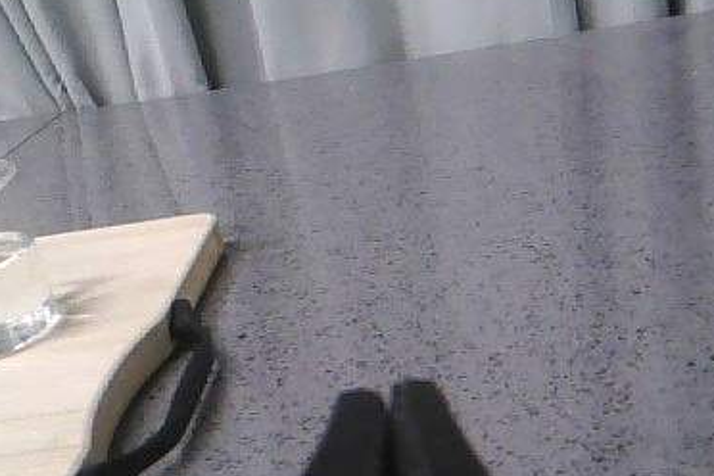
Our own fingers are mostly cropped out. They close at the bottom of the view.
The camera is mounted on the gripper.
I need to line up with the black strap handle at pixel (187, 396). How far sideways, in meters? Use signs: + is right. -0.064
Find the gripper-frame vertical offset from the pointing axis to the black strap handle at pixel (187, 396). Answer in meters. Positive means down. 0.091
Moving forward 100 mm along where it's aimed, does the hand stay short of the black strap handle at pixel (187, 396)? Yes.
